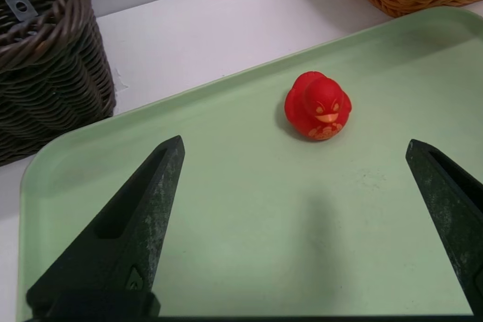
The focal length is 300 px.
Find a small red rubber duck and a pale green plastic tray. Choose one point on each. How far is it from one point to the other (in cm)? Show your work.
Small red rubber duck: pixel (318, 106), depth: about 18.9 cm
Pale green plastic tray: pixel (301, 234), depth: about 18.1 cm
Difference across the image: about 7.9 cm
Depth difference = 18.9 - 18.1 = 0.8 cm
Straight-line distance = sqrt(difference across the image^2 + depth difference^2) = sqrt(7.9^2 + 0.8^2) = 7.9 cm
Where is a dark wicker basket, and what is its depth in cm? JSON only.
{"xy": [43, 80], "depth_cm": 16.5}
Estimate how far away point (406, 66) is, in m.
0.252
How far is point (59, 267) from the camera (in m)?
0.065
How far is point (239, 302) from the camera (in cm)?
16.4
